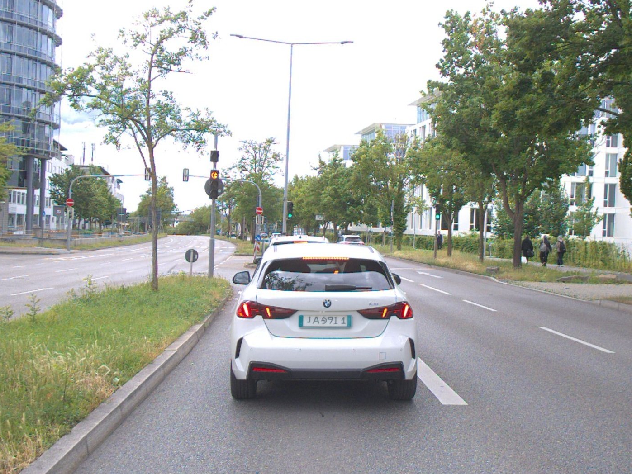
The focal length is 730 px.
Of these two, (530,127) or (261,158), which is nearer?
(530,127)

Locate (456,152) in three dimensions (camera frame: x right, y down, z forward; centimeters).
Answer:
(742, -427, 3864)

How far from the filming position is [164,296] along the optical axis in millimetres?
15193

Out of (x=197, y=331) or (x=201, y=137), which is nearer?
(x=197, y=331)

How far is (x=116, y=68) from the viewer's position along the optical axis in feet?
52.1

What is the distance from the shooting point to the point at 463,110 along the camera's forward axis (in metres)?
33.7

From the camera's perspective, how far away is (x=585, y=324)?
540 inches

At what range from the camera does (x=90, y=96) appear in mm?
15733

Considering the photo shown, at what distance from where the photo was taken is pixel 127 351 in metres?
8.29

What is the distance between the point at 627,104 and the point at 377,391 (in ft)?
45.8

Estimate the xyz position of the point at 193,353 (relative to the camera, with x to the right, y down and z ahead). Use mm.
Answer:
(-1648, 1498, 9858)

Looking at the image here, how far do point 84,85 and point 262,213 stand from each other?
141ft

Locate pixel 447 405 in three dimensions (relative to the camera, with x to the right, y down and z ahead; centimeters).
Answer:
(123, 151, 685)

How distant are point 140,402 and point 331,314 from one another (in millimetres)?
1889

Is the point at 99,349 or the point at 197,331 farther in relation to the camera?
the point at 197,331

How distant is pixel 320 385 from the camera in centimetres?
715

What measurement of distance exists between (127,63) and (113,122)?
66.2 inches

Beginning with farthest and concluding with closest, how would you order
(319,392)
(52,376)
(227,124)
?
1. (227,124)
2. (319,392)
3. (52,376)

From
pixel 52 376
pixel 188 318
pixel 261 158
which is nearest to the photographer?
pixel 52 376

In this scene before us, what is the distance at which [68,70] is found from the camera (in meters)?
15.9

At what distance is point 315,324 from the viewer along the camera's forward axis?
255 inches

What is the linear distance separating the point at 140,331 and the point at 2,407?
494 centimetres

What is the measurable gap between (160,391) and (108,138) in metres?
10.7
